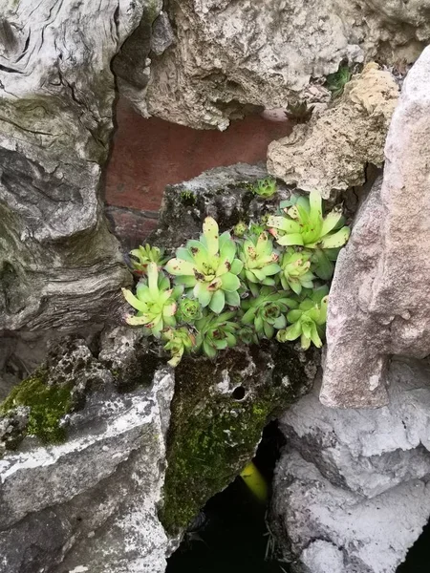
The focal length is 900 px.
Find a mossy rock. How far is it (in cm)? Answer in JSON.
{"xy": [224, 421], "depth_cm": 100.7}
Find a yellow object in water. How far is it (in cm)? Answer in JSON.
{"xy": [255, 481], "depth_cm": 124.5}
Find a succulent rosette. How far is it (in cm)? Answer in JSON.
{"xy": [208, 268], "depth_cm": 91.8}
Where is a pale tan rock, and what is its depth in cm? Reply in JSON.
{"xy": [339, 137], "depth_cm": 95.7}
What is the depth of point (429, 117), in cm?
78.5
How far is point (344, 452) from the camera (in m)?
1.08
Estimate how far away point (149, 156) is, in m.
1.17
